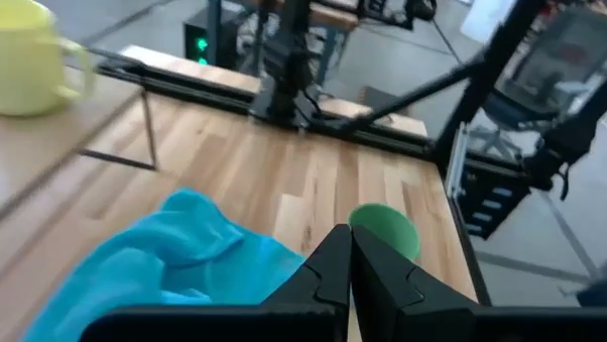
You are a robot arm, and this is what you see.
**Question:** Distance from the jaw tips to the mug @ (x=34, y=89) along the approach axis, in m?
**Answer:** Approx. 0.227 m.

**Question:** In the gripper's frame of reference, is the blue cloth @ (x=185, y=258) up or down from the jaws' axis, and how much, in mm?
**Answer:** The up/down offset of the blue cloth @ (x=185, y=258) from the tool axis, in the end effector's frame, is 159 mm down.

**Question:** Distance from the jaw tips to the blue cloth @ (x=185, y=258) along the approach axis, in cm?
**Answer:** 23.5 cm from the fingertips.

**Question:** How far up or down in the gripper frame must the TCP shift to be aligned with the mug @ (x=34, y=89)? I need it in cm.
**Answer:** The gripper's vertical error to the mug @ (x=34, y=89), expressed in its own frame, is 3.5 cm up.

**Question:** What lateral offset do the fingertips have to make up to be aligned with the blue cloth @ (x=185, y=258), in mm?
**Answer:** For the blue cloth @ (x=185, y=258): 177 mm to the left.

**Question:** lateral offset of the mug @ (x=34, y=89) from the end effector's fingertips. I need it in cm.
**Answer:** My estimate is 29.1 cm to the left.

